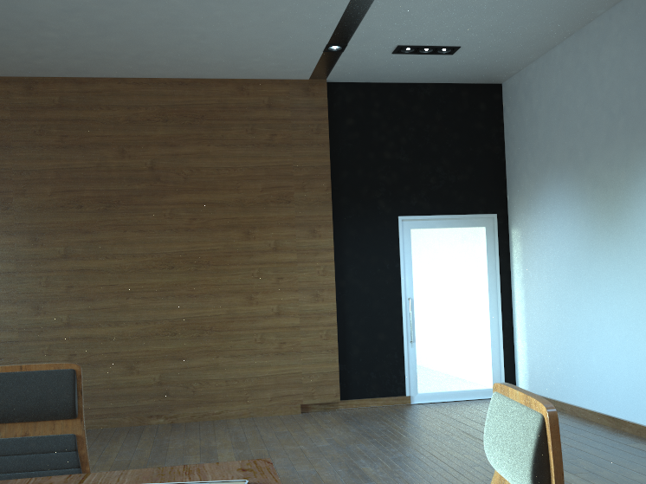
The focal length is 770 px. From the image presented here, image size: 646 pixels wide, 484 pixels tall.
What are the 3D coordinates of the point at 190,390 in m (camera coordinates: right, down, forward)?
(-1.42, 1.60, 8.23)

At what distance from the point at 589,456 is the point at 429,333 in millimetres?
3259

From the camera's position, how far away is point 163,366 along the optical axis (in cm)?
820

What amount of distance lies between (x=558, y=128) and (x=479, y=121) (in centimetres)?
143

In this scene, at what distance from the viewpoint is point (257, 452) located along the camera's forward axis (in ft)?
21.2

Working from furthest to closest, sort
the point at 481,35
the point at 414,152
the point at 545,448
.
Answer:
the point at 414,152 → the point at 481,35 → the point at 545,448

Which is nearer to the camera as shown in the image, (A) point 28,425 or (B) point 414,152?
(A) point 28,425

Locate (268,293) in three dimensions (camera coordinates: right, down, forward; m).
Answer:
(-0.60, 0.56, 8.43)

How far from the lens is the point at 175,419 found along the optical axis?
8.14 meters

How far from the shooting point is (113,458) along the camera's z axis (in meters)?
6.48

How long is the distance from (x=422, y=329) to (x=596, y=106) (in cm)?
318

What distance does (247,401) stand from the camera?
27.3 ft

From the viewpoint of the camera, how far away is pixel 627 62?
257 inches

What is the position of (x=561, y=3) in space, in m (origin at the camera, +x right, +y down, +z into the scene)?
(2.04, -2.04, 6.62)

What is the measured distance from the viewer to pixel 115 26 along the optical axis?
679cm

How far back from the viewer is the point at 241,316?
837 centimetres

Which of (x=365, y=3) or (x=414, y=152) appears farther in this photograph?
(x=414, y=152)

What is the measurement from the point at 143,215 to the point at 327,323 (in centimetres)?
232

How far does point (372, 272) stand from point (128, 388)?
2.96 metres

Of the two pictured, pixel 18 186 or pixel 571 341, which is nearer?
pixel 571 341

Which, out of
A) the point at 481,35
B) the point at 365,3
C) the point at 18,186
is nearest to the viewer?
the point at 365,3

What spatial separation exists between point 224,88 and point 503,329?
13.8ft

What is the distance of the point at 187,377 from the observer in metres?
8.23
